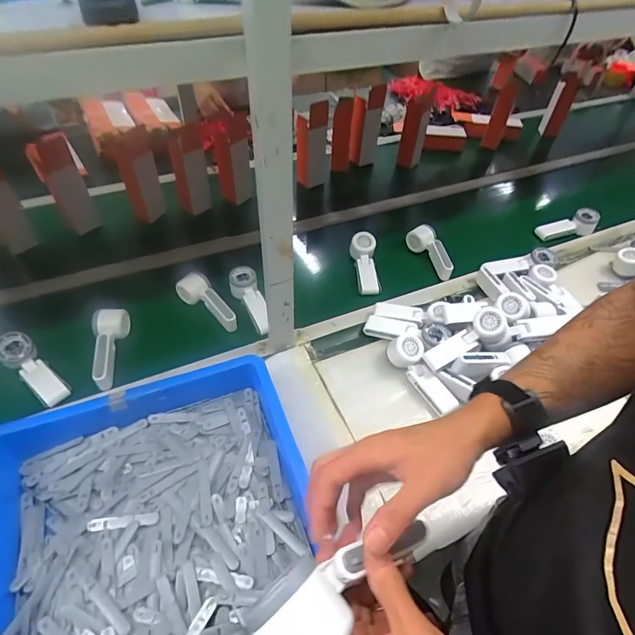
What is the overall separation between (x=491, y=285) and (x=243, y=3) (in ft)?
2.404

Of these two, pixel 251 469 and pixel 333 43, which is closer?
pixel 333 43

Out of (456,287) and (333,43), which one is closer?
(333,43)

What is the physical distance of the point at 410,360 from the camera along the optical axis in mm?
768

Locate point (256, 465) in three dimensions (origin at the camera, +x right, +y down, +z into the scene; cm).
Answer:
(-9.3, 22.7, 63.9)

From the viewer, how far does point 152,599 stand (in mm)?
518

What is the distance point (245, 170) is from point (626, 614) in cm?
113.3

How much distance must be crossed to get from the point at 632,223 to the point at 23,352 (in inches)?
58.46

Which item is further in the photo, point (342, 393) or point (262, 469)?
point (342, 393)

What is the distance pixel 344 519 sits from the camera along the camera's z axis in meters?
0.377

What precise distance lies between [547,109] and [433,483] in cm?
164.5

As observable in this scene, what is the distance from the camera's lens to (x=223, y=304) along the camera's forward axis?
32.83 inches

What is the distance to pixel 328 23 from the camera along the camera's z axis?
1.541ft

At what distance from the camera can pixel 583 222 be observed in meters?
1.111

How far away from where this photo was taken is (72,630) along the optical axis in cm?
48.9

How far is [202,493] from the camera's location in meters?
0.604

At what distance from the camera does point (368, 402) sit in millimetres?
757

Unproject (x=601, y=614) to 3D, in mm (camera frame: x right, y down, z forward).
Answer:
(173, 181, 254)

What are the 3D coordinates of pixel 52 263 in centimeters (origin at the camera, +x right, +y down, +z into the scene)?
(-64.5, -13.1, 101.7)

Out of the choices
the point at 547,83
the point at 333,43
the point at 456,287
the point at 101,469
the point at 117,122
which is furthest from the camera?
the point at 547,83

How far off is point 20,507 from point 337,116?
1166 mm

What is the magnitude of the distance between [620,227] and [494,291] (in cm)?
50.7

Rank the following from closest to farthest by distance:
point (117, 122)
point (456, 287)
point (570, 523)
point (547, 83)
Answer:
point (570, 523) < point (456, 287) < point (117, 122) < point (547, 83)
